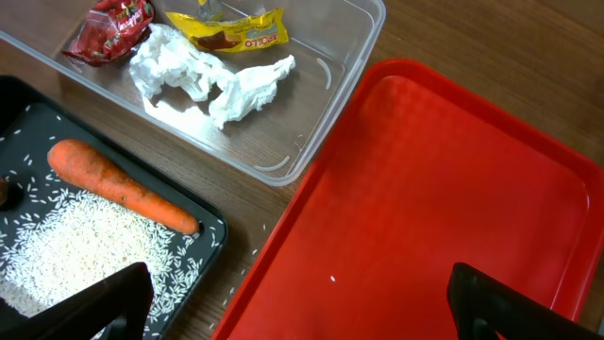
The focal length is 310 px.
[request] How much do the fingers need to go left or right to get in line with the carrot located at 78,163?
[reply] Should be 20.3 centimeters left.
[request] teleop check: sideways distance from claw to the black tray located at 32,114?
[reply] Approximately 28.1 centimeters left.
[request] How far ahead of the fingertips, along the approach axis, is the black tray located at 32,114?
[reply] About 23.8 centimeters, forward only.
[request] Is the carrot located at 78,163 still farther away than 40 centimeters along the line the tool tip is pointing? Write 1 for yes and 0 for no.
[reply] 0
